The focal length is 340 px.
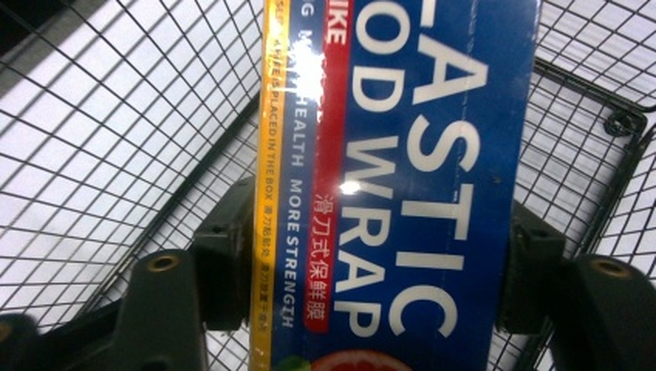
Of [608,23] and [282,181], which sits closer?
[282,181]

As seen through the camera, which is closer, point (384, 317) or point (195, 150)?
point (384, 317)

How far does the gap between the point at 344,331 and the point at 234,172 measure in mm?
157

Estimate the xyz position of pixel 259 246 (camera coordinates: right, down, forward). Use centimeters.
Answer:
(-1.3, 1.2, 6.3)

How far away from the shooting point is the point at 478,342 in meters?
0.064

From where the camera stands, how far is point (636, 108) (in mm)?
193

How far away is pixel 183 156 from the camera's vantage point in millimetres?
206

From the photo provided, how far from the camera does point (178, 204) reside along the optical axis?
20.0 centimetres

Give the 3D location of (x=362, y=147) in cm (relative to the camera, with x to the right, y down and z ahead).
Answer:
(0.6, -0.7, 6.0)

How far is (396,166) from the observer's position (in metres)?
0.060

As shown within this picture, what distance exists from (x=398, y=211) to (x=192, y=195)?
0.169 metres

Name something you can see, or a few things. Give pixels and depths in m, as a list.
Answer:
- box (418, 155): 0.060 m

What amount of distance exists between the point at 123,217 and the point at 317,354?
179 mm

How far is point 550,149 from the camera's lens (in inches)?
7.60

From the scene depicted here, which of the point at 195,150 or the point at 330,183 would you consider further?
the point at 195,150

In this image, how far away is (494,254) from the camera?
0.201 ft

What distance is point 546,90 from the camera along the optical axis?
20.3 cm

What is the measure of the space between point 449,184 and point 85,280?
21.1 centimetres
